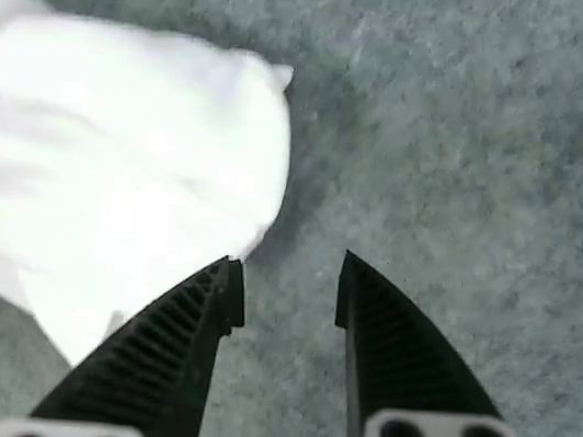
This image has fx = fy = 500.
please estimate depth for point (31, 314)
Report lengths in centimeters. Roughly 21.7 centimeters.
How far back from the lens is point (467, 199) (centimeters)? Roughly 18.7 centimeters.
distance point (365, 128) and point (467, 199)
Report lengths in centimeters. Straight line: 4.8 centimeters.
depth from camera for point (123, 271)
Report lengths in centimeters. I'd say 16.5 centimeters.
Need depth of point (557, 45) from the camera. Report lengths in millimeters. The depth is 160 millimeters.
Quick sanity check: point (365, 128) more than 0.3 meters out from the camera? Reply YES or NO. NO.
